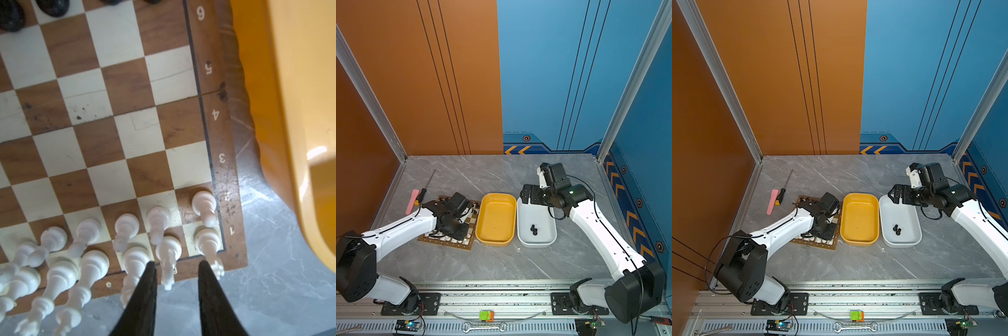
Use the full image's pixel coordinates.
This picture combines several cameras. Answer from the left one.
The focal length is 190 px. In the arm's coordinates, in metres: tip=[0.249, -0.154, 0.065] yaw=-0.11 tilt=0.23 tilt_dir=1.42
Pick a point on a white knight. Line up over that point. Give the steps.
White knight: at (169, 250)
Where the gripper would land: (176, 229)
Gap right in the image ≈ -0.004 m
Gap up in the image ≈ -0.008 m
Image right, in the arm's axes = (cos(yaw), sin(yaw)) = (cos(-0.11), sin(-0.11)) = (0.994, -0.110)
Image up, in the arm's axes = (-sin(yaw), cos(yaw)) = (0.110, 0.994)
Move = gap right × image right + gap up × image up = -0.004 × (0.994, -0.110) + (-0.008) × (0.110, 0.994) = (-0.005, -0.008) m
New position = tip + move = (0.249, -0.154) + (-0.005, -0.008) = (0.244, -0.162) m
Distance to move = √((-0.005)² + (-0.008)²) = 0.009 m
Lined up before the move (within 0.02 m)? 0.009 < 0.02, so yes
